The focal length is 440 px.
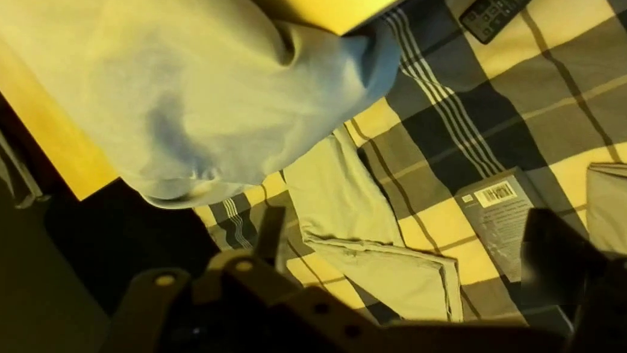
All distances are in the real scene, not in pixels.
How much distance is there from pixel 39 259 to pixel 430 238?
88.23 inches

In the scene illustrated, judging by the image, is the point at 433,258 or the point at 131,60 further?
the point at 433,258

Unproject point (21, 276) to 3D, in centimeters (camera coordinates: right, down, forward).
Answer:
(-146.4, 50.4, 223.5)

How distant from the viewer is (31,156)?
2142mm

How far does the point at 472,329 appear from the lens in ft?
0.309

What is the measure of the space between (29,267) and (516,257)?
7.802 ft

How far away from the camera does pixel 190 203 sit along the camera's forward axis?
1.302 ft

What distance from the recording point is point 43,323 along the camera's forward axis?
7.307 ft

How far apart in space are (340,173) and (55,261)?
2109 mm

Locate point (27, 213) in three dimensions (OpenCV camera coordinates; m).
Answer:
(-1.496, 0.194, 2.332)

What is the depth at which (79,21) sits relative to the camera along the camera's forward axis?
23.7 cm

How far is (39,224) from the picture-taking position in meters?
2.351

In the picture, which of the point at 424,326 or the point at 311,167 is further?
the point at 311,167

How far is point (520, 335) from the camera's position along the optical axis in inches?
3.64

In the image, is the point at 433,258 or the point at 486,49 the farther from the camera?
the point at 433,258

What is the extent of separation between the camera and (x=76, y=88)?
0.270 meters

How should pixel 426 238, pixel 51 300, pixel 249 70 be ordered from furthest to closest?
pixel 51 300
pixel 426 238
pixel 249 70

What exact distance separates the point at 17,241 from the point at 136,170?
240.2cm

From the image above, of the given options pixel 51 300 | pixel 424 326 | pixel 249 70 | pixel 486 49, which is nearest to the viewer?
pixel 424 326

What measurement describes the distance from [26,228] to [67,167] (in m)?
2.231

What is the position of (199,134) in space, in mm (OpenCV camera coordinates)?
(-79, -29, 308)

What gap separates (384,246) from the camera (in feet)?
2.822

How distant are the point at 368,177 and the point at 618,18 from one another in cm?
43.5
